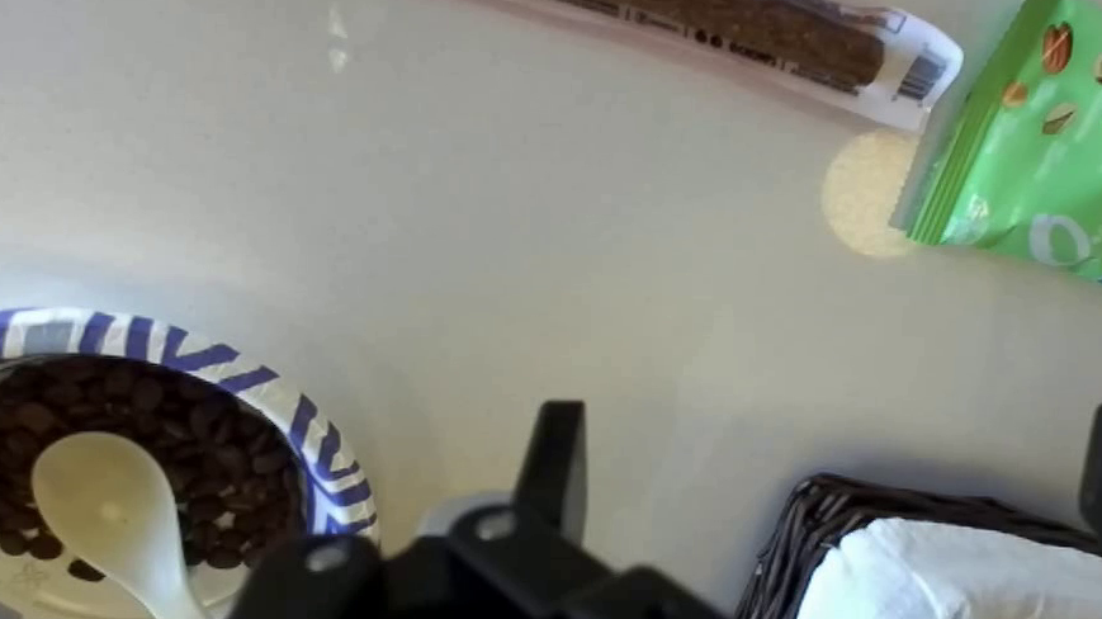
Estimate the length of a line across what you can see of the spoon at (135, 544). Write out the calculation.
True size ≈ 3.3 cm
Edges: (106, 577), (174, 502)
Size in the image = √((174 - 106)² + (577 - 502)²) = 101 px
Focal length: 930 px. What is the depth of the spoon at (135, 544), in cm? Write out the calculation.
Depth = focal length × true size / size in the image = 930 × 3.3 / 101 = 30.4 cm
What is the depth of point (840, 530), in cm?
32.2
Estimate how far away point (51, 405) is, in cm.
26.8
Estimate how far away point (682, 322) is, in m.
0.32
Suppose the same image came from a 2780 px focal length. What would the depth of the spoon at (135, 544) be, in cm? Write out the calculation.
Depth = focal length × true size / size in the image = 2780 × 3.3 / 101 = 90.8 cm
